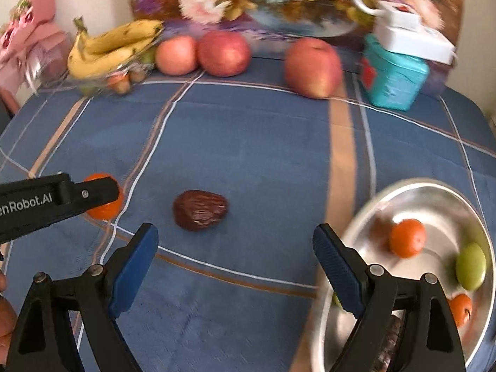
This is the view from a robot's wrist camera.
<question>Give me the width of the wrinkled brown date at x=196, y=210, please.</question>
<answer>Around 31 millimetres.</answer>
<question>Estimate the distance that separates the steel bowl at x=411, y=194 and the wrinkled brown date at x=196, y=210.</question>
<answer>Around 190 millimetres.</answer>
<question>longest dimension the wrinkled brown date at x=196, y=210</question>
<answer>Around 44 millimetres.</answer>
